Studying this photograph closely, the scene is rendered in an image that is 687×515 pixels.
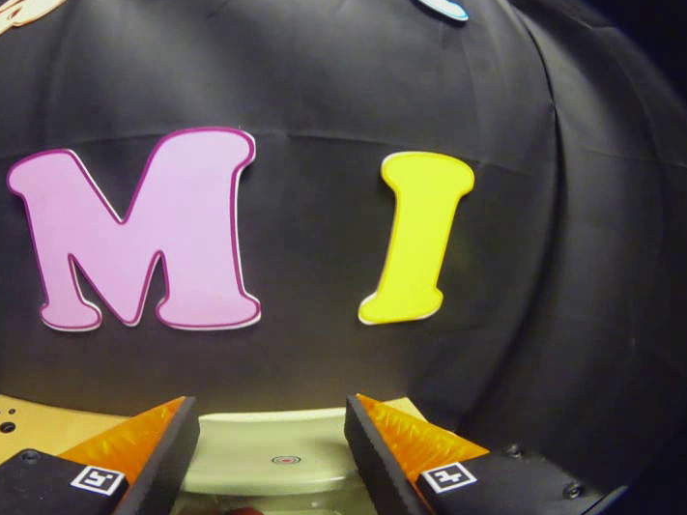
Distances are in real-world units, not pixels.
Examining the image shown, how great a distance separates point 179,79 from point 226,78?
59 mm

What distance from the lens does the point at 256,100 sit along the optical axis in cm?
32.4

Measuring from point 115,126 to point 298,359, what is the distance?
1.545 ft

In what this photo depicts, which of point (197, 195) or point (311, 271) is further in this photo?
point (311, 271)

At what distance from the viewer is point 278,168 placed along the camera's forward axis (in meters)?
0.361

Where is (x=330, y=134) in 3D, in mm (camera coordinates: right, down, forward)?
(-9, -175, 366)

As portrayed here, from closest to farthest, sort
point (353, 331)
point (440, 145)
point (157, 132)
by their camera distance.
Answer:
point (157, 132) < point (440, 145) < point (353, 331)

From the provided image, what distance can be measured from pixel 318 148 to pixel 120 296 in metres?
0.349

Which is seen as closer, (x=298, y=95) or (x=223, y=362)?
(x=298, y=95)

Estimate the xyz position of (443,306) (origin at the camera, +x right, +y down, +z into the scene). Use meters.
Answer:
(0.178, 0.094, 0.523)

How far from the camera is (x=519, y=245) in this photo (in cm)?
54.4

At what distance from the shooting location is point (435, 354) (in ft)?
1.859

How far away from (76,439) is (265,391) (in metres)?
0.451

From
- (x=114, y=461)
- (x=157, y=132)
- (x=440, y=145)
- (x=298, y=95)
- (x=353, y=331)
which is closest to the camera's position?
(x=114, y=461)

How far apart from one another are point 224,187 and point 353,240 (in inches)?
7.31

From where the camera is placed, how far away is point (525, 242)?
548mm

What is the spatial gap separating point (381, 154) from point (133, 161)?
31.5 centimetres

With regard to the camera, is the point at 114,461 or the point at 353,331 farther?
the point at 353,331

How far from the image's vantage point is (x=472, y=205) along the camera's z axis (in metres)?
0.472

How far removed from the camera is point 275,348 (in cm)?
45.4

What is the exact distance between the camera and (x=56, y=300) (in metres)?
0.304

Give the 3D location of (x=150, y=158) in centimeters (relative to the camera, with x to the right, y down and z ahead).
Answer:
(-22.1, -13.9, 30.1)

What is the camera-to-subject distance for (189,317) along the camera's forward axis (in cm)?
39.0
